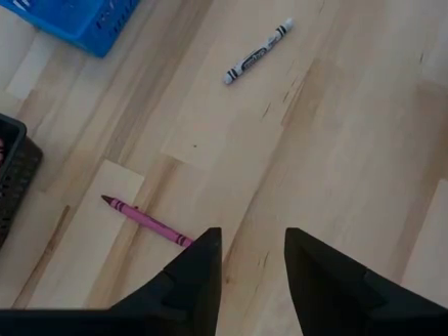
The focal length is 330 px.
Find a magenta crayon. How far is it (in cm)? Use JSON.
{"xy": [147, 221], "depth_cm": 28.2}
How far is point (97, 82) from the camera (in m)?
0.31
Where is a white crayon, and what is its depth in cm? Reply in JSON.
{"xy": [248, 63], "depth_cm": 29.8}
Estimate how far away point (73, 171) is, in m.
0.30
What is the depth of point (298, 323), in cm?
26.9
